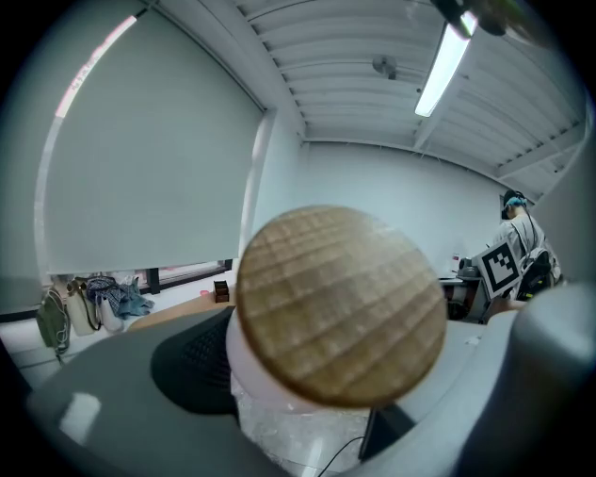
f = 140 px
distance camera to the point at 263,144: 1506 millimeters
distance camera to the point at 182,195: 901 millimeters
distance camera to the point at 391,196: 2001 millimeters
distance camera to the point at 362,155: 2105 millimeters
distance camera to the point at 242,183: 1489 millimeters
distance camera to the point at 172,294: 899 millimeters
